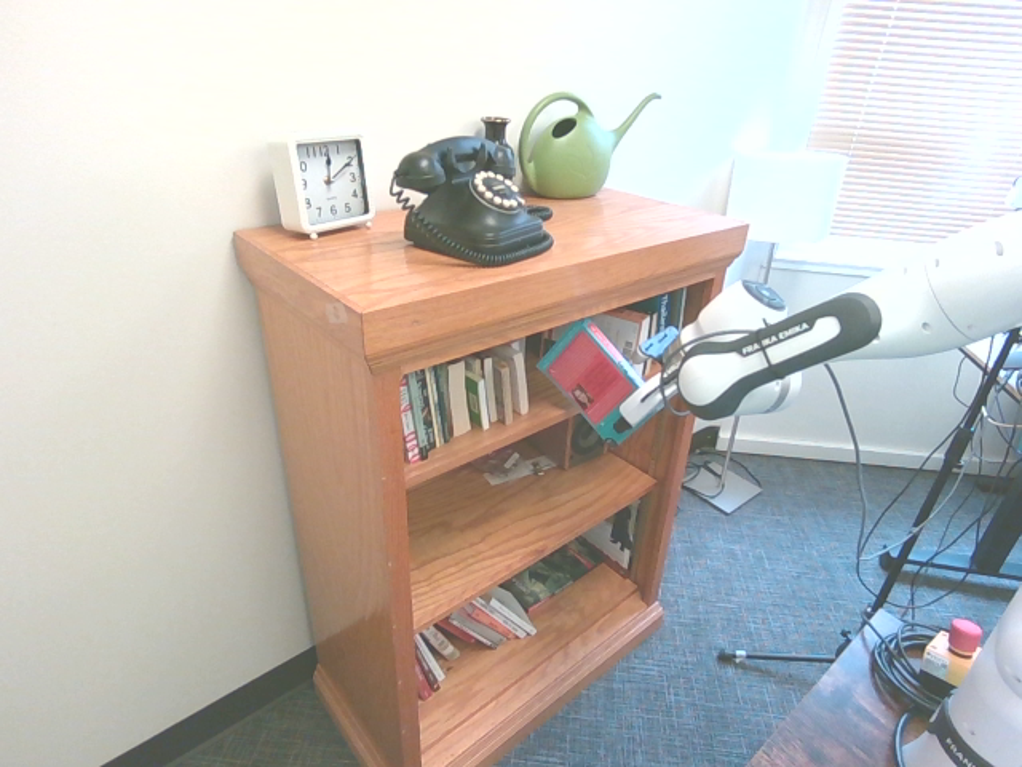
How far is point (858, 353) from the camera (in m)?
0.688
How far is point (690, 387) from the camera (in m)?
0.804
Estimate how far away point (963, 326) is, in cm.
63.0
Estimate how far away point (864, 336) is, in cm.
66.8
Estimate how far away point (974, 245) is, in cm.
61.2
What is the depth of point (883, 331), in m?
0.664
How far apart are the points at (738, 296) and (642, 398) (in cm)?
19.2
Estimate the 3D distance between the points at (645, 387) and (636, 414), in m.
0.045
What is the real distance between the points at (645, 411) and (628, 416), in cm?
3.1
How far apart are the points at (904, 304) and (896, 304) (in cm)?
0.7
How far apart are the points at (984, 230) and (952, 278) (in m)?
0.052
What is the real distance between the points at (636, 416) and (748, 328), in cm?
20.0
